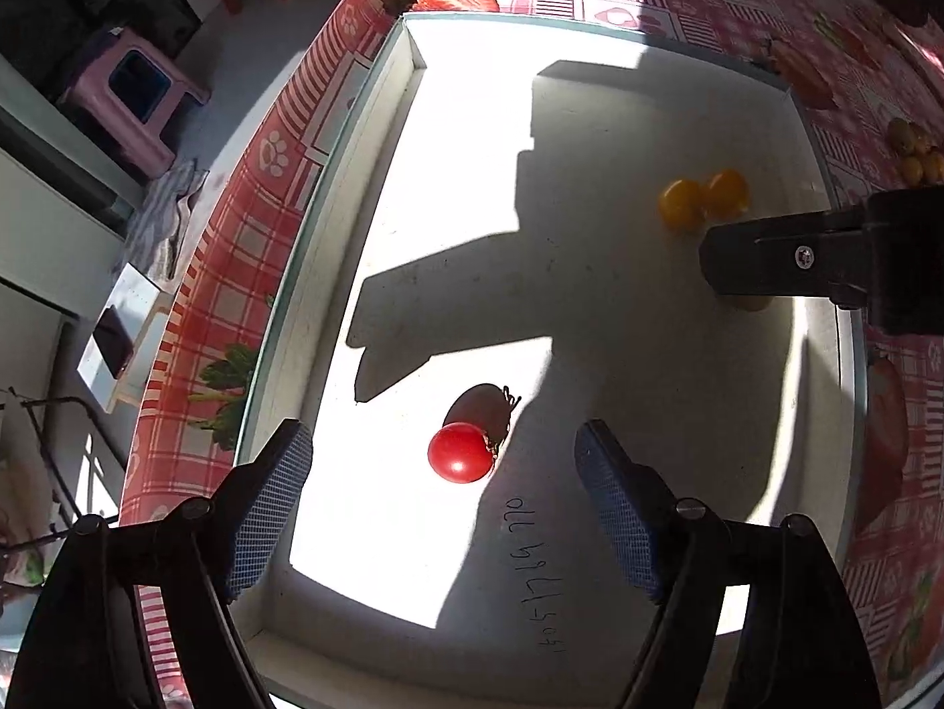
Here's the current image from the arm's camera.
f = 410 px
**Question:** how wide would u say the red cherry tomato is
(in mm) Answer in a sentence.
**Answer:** A grasp on the red cherry tomato requires a jaw opening of about 19 mm.

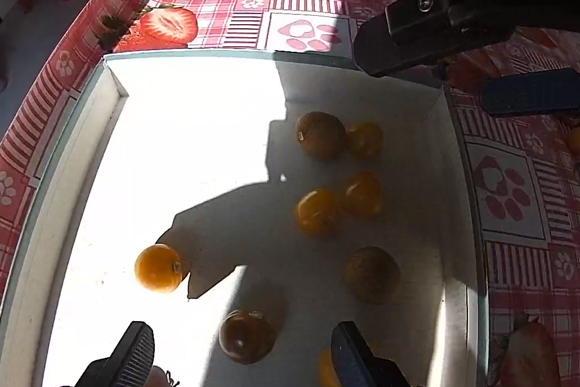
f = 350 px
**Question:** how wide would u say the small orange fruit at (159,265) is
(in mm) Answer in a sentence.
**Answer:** A grasp on the small orange fruit at (159,265) requires a jaw opening of about 22 mm.

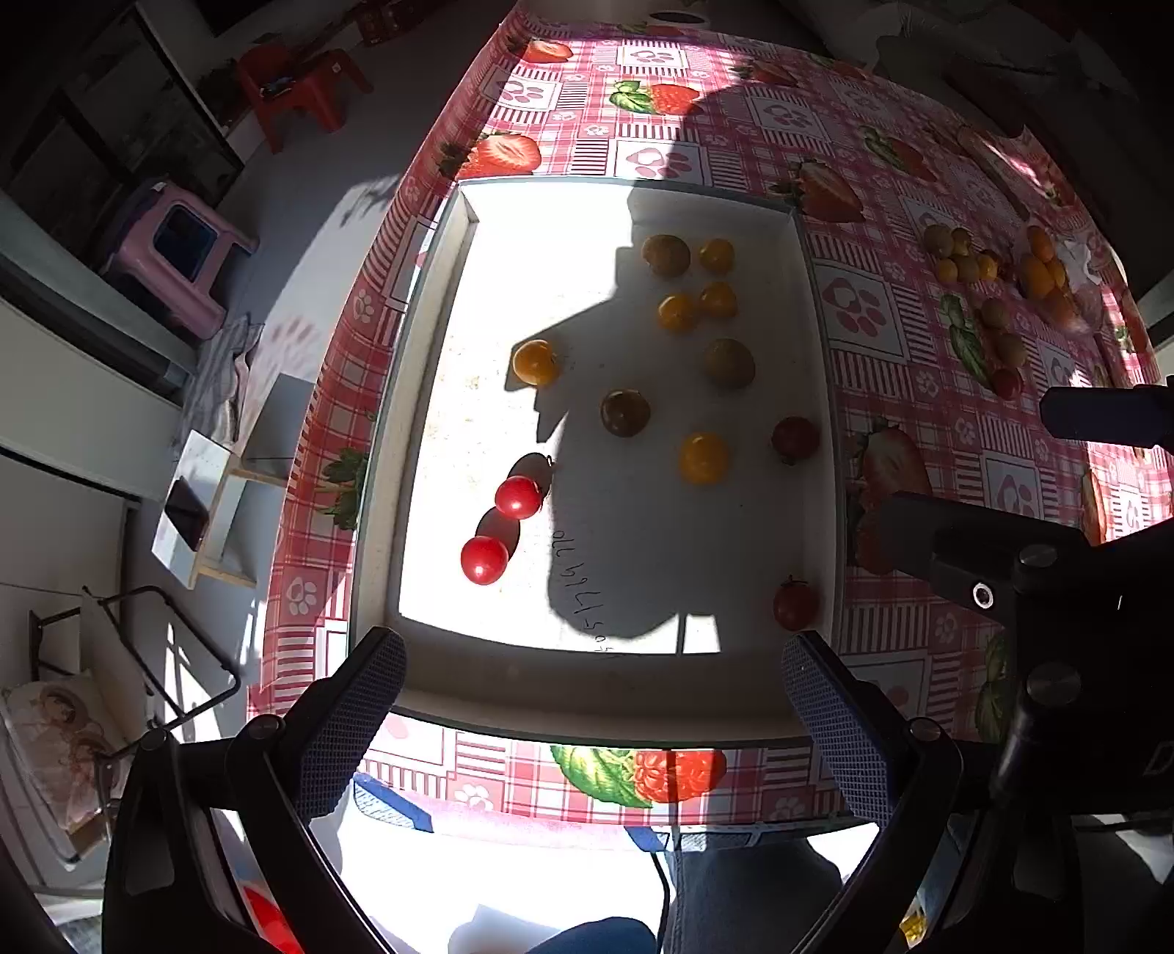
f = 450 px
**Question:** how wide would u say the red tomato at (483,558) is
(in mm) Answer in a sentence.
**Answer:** A grasp on the red tomato at (483,558) requires a jaw opening of about 20 mm.

